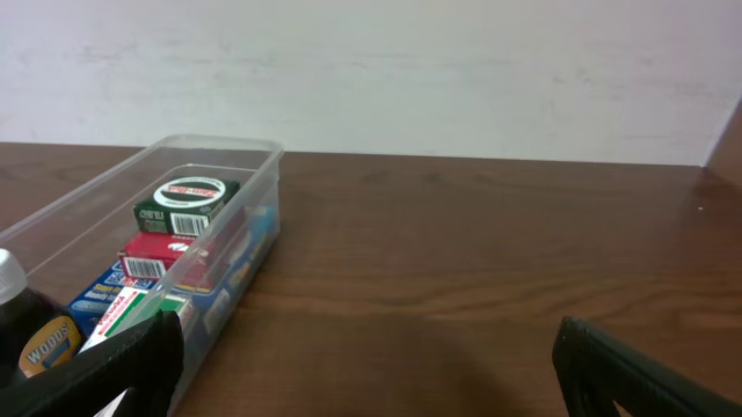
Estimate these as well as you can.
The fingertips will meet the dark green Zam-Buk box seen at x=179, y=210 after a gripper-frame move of 14.6 centimeters to the left, 5.0 centimeters down and 18.7 centimeters forward.
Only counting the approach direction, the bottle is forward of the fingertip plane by 9.0 centimeters.
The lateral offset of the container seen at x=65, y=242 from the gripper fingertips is 22.8 centimeters to the left.
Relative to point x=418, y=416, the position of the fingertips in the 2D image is higher.
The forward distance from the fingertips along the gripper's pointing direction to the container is 17.0 centimeters.
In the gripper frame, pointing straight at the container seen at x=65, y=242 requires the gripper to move down.
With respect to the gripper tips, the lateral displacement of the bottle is 18.7 centimeters to the left.
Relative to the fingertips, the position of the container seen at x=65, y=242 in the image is higher.
